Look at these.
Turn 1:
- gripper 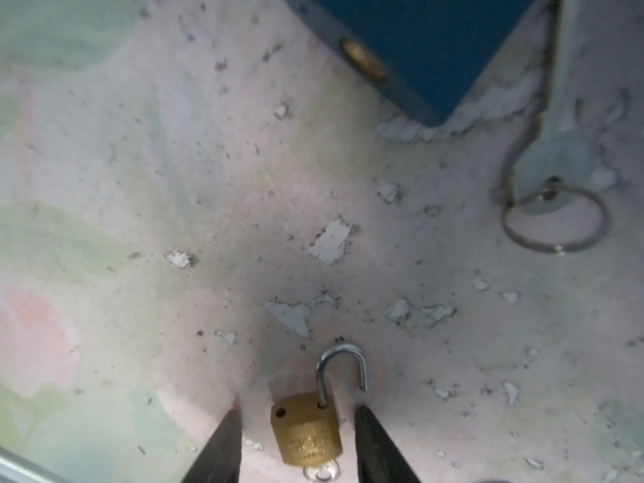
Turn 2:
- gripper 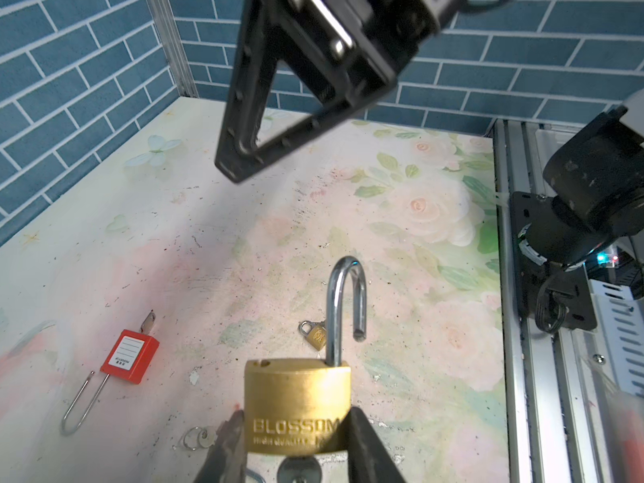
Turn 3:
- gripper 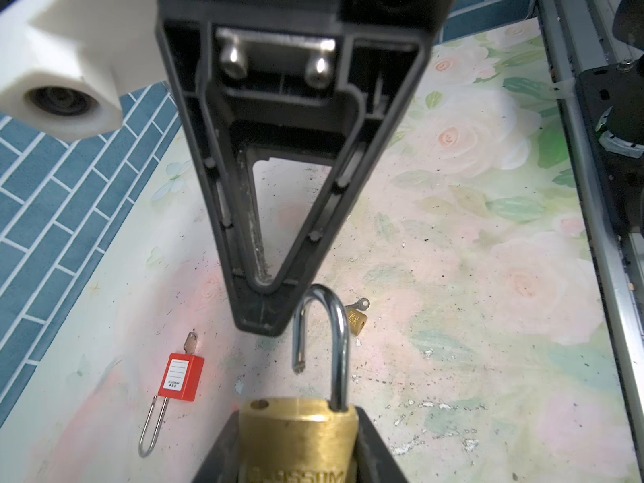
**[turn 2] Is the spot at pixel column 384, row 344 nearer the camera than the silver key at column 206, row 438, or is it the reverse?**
the silver key at column 206, row 438

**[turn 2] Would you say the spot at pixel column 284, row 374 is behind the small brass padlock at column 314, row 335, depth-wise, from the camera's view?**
no

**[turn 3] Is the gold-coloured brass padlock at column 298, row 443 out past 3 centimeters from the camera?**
yes

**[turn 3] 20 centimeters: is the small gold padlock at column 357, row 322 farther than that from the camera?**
yes

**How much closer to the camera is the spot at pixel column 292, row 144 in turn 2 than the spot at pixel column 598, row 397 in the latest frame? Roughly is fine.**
8 centimeters

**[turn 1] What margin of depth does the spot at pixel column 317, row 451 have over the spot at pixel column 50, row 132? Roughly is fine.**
2 centimeters

